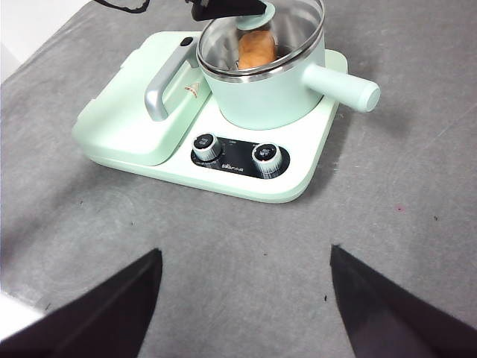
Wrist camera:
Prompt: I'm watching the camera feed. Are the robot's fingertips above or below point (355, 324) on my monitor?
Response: In the photo, the robot's fingertips are above point (355, 324).

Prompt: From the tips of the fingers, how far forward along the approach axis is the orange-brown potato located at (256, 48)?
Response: About 32.5 cm along the axis.

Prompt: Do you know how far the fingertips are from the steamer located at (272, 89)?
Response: Around 29.0 cm, I'd say.

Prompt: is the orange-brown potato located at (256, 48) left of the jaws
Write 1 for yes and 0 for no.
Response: 0

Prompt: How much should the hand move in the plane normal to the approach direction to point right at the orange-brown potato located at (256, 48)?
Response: Shift 1.4 cm to the right and 7.0 cm up.

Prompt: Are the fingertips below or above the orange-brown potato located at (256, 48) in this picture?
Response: The fingertips appear below the orange-brown potato located at (256, 48) in the picture.

